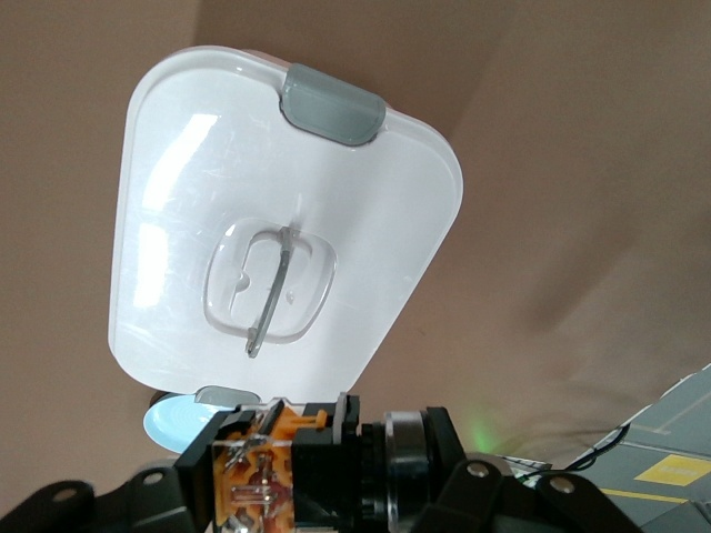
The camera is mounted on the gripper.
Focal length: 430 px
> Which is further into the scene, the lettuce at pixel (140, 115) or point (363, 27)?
I can't see the lettuce here.
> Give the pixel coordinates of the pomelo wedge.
I can't find the pomelo wedge in this picture.
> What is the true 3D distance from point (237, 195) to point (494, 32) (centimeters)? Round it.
28 centimetres
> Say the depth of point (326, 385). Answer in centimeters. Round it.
44 centimetres
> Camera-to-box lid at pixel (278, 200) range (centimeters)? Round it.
30 centimetres
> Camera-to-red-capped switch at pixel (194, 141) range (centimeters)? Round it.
I can't see the red-capped switch here.
